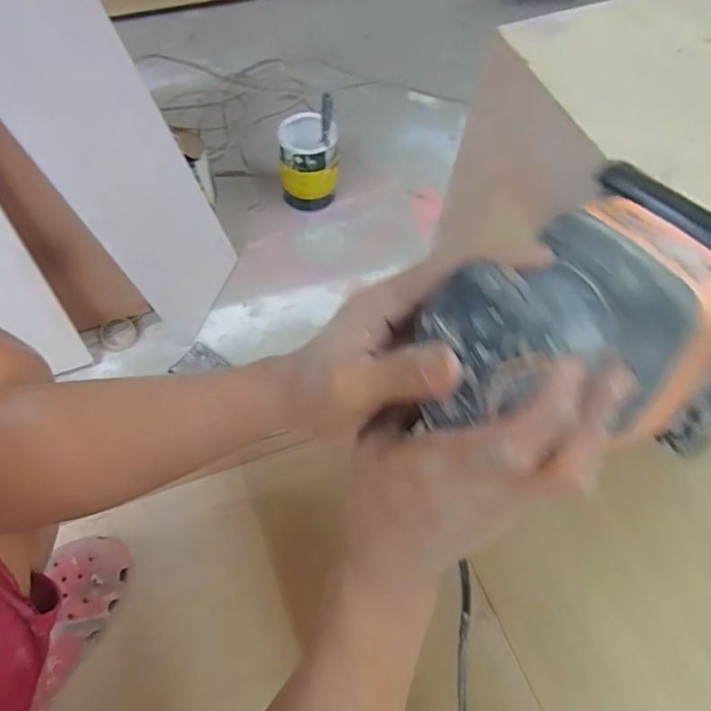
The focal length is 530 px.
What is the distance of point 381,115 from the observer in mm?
1991

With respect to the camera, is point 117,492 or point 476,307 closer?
point 476,307

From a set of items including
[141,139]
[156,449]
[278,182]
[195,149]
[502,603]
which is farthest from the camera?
[278,182]

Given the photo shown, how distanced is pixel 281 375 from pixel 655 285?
0.17 metres

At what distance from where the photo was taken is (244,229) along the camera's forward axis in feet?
5.24

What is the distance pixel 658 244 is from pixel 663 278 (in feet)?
0.07

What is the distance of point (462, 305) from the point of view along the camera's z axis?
0.695ft

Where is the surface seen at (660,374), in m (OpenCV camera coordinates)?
(0.122, 0.009, 0.220)

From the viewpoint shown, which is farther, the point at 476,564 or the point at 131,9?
the point at 131,9

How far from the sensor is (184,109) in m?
1.82

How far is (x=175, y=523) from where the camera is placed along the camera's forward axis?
0.67 metres

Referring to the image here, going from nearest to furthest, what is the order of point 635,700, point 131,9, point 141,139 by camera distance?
point 635,700 < point 141,139 < point 131,9

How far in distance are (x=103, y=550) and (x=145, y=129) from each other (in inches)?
37.28

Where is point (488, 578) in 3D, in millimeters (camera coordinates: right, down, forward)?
(162, 276, 640)

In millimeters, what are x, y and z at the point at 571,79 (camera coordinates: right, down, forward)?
(118, -151, 315)

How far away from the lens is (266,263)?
1551 millimetres

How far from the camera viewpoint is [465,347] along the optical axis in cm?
21.0

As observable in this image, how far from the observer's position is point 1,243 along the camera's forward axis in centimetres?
112.5

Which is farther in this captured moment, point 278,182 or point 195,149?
point 278,182

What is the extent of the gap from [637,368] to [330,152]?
134.6 cm

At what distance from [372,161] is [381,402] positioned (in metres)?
1.48

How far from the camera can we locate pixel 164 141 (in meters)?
1.21

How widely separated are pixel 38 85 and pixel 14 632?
3.441 ft
